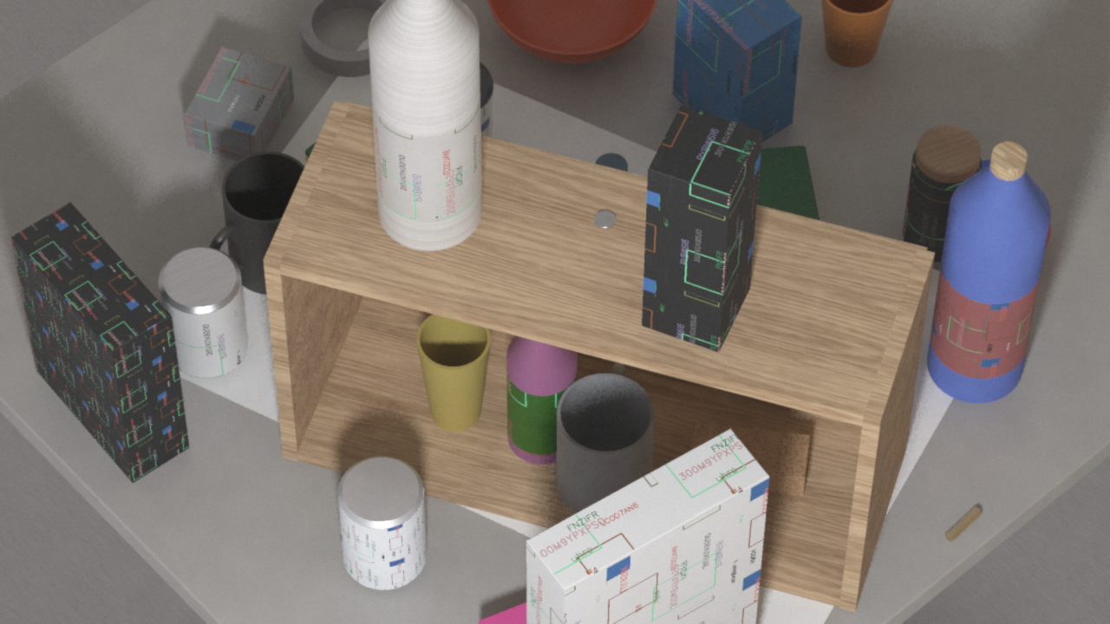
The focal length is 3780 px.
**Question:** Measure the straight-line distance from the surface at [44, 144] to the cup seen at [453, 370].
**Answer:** 0.54 m

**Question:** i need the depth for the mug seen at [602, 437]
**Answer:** 3.38 m

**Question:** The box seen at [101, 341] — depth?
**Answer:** 3.22 m

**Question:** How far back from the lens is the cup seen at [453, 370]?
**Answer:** 3.30 m

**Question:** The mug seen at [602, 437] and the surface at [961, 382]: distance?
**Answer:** 0.33 m

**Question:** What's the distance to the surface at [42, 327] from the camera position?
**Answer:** 3.35 m

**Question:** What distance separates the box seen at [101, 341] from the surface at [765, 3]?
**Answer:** 0.72 m

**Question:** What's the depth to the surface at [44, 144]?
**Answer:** 3.61 m

